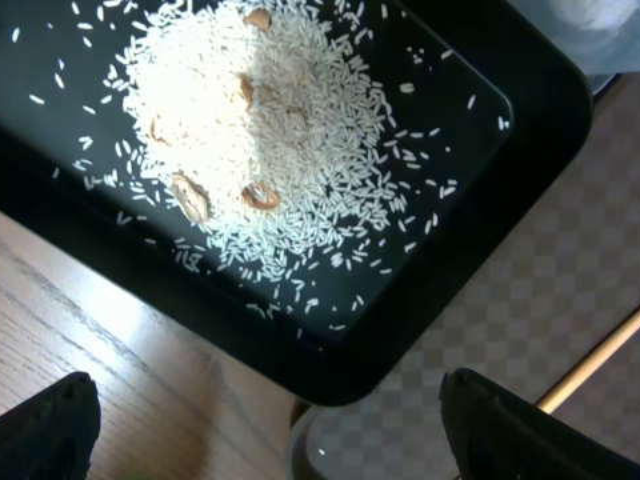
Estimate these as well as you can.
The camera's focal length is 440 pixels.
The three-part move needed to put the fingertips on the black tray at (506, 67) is 11.0 cm to the right, 5.7 cm up and 14.3 cm forward.
